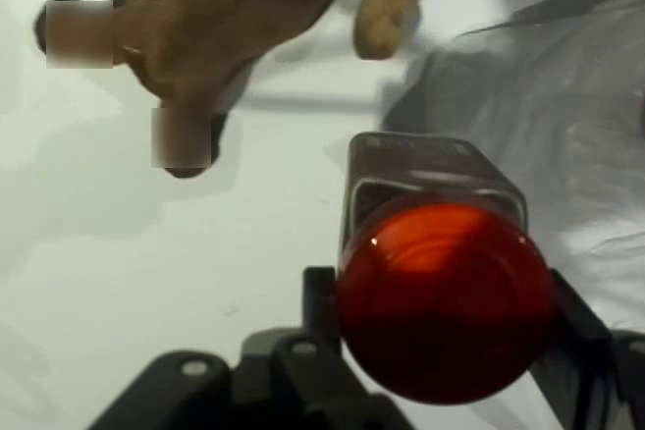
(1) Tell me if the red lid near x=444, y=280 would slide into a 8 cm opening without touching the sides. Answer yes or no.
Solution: Yes.
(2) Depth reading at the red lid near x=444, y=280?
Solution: 14.5 cm.
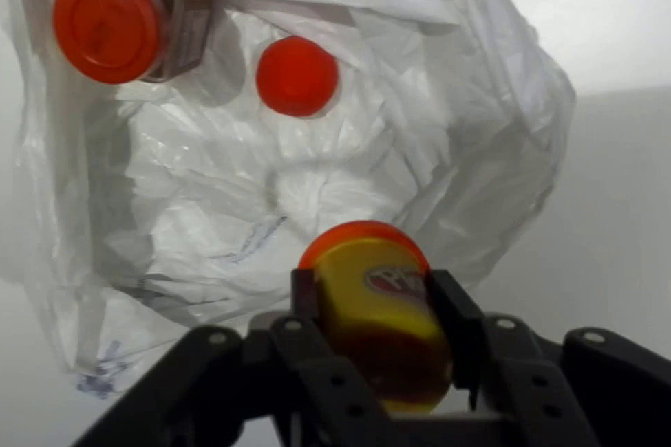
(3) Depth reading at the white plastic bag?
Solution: 33.5 cm.
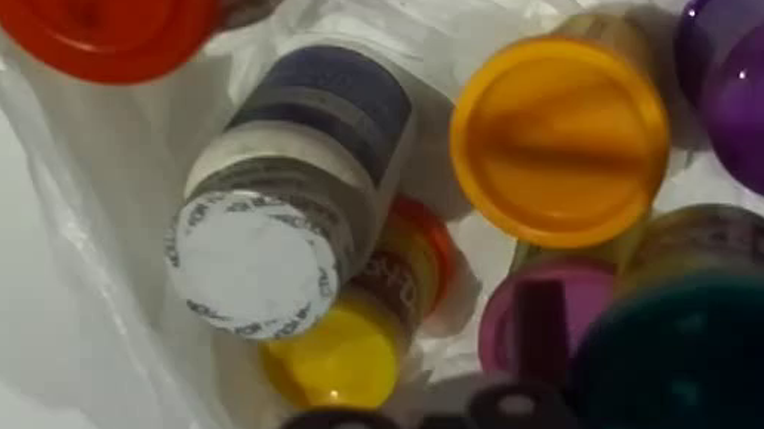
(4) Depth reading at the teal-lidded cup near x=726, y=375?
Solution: 16.3 cm.
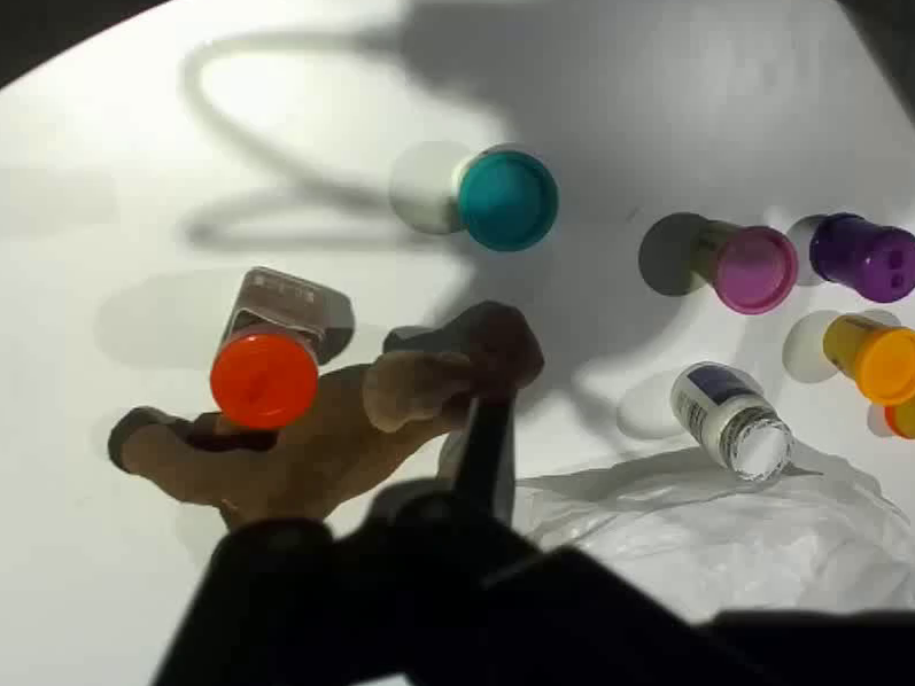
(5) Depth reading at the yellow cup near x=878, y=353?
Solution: 51.8 cm.
